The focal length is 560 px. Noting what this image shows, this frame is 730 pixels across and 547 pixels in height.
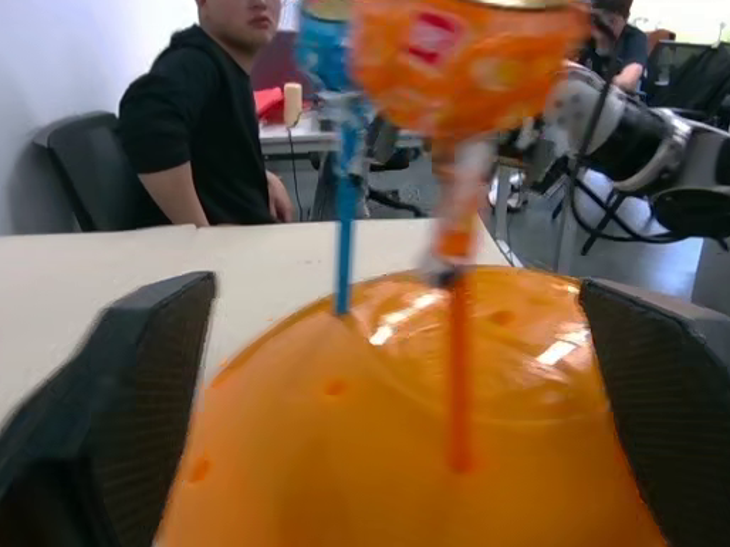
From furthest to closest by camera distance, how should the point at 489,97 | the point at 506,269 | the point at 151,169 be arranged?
1. the point at 151,169
2. the point at 506,269
3. the point at 489,97

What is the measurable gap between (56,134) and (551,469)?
1196 millimetres

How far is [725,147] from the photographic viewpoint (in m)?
0.37

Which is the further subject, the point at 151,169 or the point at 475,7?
the point at 151,169

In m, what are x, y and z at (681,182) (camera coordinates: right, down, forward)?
(0.223, -0.064, 0.390)

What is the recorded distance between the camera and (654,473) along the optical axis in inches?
3.10

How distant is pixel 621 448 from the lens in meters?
0.09

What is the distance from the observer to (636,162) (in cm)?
39.0

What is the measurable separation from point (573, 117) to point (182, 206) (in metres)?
0.75

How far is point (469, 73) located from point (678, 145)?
1.130 ft

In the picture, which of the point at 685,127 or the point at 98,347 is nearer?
the point at 98,347

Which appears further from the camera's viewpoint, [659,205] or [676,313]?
[659,205]

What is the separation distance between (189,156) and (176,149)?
0.04 m

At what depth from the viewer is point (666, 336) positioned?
0.08 meters

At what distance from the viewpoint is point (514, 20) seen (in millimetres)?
94

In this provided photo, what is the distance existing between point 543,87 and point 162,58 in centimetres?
100.5

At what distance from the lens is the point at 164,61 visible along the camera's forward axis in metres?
0.95

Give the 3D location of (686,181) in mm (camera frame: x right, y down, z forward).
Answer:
(225, -65, 387)

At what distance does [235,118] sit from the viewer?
1080 mm

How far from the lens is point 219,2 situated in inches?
39.21

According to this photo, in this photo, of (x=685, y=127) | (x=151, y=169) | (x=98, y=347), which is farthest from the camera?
(x=151, y=169)

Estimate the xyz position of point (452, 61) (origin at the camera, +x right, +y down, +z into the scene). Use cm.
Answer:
(1.5, -3.7, 9.7)

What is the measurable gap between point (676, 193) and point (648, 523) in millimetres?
362
